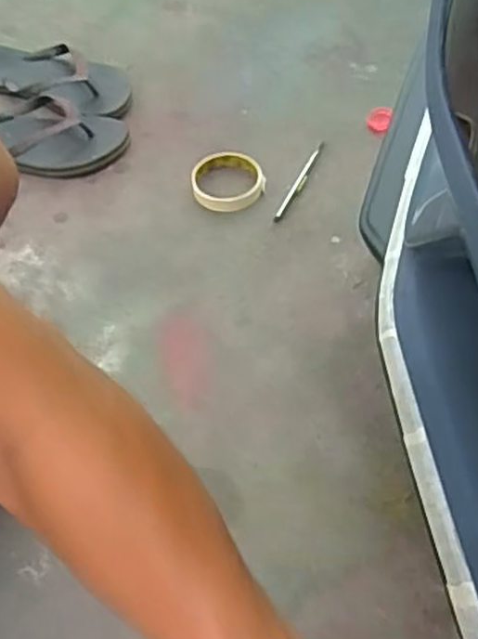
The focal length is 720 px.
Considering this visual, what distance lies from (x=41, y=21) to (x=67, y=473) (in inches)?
38.73

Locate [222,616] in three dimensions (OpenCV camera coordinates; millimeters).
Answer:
(-8, 147, 349)

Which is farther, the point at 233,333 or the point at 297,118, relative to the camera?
the point at 297,118

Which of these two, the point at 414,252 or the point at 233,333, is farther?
the point at 233,333

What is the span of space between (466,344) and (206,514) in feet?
0.734

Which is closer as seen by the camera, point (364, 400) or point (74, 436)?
point (74, 436)

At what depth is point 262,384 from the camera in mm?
720

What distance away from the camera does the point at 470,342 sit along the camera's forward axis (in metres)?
0.475

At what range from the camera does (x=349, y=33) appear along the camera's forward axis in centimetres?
102.2

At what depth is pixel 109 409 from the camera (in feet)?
1.046

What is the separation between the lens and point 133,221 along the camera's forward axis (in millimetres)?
858

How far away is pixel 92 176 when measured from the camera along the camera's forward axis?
0.903 metres

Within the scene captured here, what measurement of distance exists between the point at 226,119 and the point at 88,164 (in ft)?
0.630

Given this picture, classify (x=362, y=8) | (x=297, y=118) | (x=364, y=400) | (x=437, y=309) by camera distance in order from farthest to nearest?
(x=362, y=8), (x=297, y=118), (x=364, y=400), (x=437, y=309)

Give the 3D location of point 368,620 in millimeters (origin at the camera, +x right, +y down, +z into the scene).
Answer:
(107, 247, 580)

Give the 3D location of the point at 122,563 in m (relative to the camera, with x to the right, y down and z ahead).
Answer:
(-0.055, 0.114, 0.331)

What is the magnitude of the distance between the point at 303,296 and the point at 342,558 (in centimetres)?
28.7

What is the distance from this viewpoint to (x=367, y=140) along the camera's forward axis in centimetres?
90.5

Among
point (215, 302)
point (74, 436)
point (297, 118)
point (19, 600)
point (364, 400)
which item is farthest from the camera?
point (297, 118)

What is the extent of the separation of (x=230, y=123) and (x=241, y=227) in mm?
190

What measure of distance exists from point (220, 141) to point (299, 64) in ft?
0.630

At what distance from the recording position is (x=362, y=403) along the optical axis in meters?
0.695

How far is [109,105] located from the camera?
967 mm
